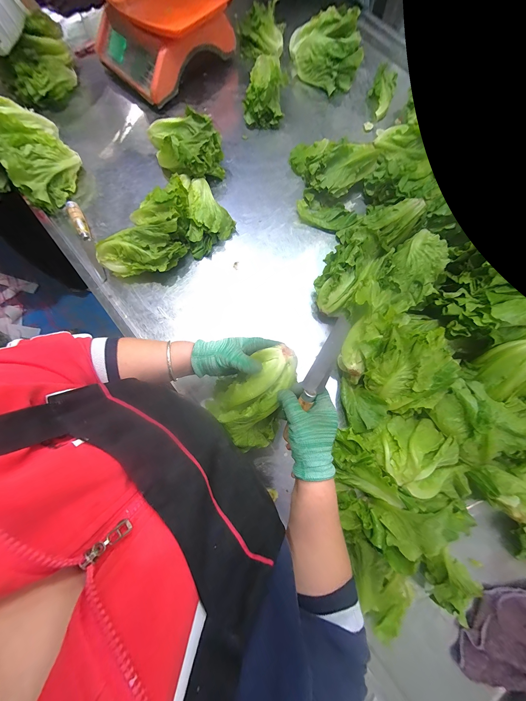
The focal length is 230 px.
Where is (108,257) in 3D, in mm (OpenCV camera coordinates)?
(-314, -188, 470)

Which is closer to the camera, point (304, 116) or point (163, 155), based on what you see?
point (163, 155)

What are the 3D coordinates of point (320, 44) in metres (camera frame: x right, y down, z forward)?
(0.150, -0.793, 0.599)

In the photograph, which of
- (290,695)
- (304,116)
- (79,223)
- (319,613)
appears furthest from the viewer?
(304,116)

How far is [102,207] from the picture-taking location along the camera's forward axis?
56.0 cm

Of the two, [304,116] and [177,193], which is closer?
[177,193]

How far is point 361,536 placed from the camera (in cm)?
38.7

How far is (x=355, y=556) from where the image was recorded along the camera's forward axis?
0.400 meters

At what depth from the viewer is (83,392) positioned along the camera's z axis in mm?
215

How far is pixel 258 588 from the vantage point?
186mm

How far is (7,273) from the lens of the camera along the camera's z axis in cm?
139.5

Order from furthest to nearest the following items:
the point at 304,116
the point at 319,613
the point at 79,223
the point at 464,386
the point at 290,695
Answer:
the point at 304,116 → the point at 79,223 → the point at 464,386 → the point at 319,613 → the point at 290,695

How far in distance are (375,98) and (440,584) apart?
1.122 meters

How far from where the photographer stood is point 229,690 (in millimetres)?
136

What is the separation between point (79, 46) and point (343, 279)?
0.998 meters

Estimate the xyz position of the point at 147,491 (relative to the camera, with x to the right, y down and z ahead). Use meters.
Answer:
(-0.095, 0.115, 0.190)

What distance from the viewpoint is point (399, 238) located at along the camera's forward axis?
0.467 metres

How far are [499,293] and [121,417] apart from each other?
1.881ft

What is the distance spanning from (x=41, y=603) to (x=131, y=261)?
49.3cm

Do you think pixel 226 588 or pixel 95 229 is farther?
pixel 95 229

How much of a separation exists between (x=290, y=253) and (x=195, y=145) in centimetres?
31.9

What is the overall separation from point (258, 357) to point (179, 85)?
2.637 feet

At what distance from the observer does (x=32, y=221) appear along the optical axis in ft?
3.144
